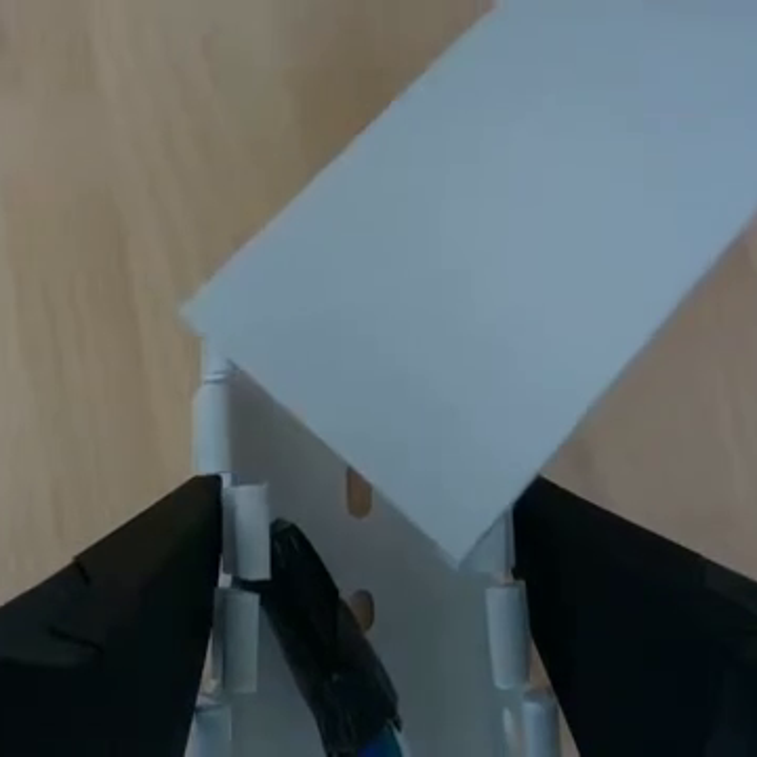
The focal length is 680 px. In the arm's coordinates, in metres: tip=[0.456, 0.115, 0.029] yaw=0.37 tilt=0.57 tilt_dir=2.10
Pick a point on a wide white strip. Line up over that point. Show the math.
Wide white strip: pixel (440, 303)
Where the gripper would land: (375, 503)
Gap right in the image: about 0.010 m
Gap up in the image: about 0.025 m
Image right, in the arm's axes = (cos(yaw), sin(yaw)) = (cos(0.37), sin(0.37)) = (0.932, 0.362)
Image up, in the arm's axes = (-sin(yaw), cos(yaw)) = (-0.362, 0.932)
Move = gap right * image right + gap up * image up = 0.010 * (0.932, 0.362) + 0.025 * (-0.362, 0.932) = (0.000, 0.027) m
Target = tip + move = (0.456, 0.115) + (0.000, 0.027) = (0.456, 0.142) m
Distance to move = sqrt(0.000^2 + 0.027^2) = 0.027 m
Lined up to begin with (within 0.02 m)? 0.027 >= 0.02, so no
